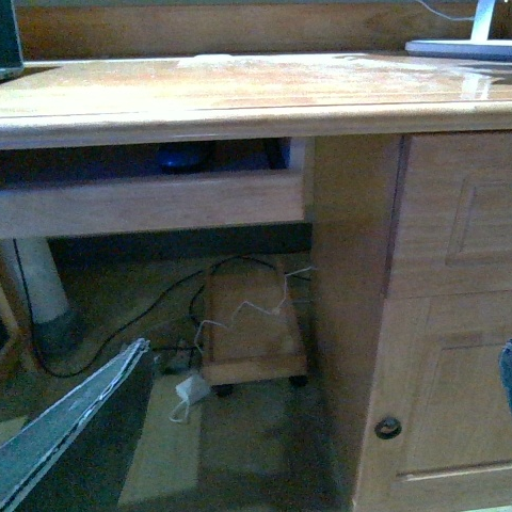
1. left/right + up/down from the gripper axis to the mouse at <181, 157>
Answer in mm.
107 mm to the left and 43 mm down
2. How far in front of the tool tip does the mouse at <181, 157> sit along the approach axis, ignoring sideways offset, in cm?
About 31.0 cm
